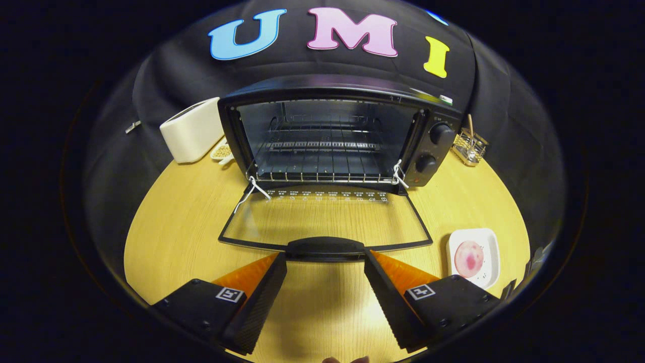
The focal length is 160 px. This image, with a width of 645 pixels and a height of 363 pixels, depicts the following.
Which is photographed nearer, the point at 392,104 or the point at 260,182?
the point at 392,104

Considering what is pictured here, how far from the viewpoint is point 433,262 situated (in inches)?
7.38

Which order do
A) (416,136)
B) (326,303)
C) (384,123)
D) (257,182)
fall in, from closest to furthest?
(326,303) → (416,136) → (257,182) → (384,123)

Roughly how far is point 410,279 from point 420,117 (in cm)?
21.1

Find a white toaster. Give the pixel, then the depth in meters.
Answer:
(191,130), 0.290 meters

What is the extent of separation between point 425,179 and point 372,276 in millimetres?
235

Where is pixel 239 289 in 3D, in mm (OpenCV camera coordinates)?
(-55, 74, 74)

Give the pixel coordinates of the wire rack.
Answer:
[322, 156]

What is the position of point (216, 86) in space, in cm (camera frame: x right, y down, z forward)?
(-47.2, -50.2, 45.2)

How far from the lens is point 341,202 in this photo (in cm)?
28.4

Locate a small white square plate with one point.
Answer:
[489,252]

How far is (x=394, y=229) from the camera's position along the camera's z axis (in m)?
0.241

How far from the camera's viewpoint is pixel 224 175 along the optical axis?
1.108ft

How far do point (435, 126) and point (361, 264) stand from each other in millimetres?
244

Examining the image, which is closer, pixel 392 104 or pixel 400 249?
pixel 392 104

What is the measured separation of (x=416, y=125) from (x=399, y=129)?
0.154 ft

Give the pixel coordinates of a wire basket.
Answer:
(469, 146)

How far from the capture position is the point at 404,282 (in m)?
0.082

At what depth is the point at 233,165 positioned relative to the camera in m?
0.364

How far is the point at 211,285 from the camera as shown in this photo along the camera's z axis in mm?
64

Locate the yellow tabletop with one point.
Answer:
[176,212]

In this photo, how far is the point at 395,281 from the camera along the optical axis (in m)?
0.086

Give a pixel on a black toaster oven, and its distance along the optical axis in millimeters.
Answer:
[438, 109], 159 millimeters
